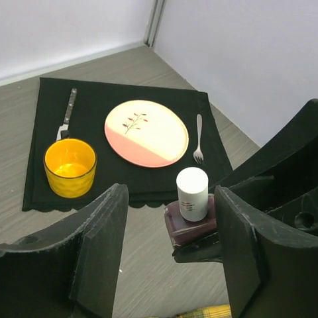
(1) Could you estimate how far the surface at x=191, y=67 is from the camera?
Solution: 0.849 m
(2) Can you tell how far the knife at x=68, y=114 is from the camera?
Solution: 0.622 m
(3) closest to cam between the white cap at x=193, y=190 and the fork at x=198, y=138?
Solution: the white cap
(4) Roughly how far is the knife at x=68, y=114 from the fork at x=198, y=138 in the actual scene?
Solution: 0.327 m
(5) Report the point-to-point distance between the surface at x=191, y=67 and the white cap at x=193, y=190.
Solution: 0.798 m
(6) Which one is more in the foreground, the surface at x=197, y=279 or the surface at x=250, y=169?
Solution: the surface at x=250, y=169
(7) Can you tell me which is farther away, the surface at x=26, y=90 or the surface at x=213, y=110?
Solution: the surface at x=213, y=110
